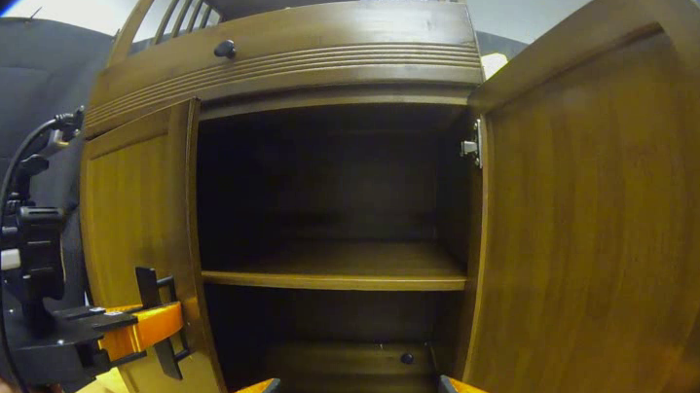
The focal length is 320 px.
<question>what is distance of the spot at pixel <246, 102> to the camera
Report lengths in meters. Digits only.</question>
<answer>0.323</answer>
<question>Give a pixel on a wooden shelf, and its distance along the optical axis in meters.</question>
<answer><339, 266>, 0.371 meters</answer>
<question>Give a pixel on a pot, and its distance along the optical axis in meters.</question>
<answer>pot not visible</answer>
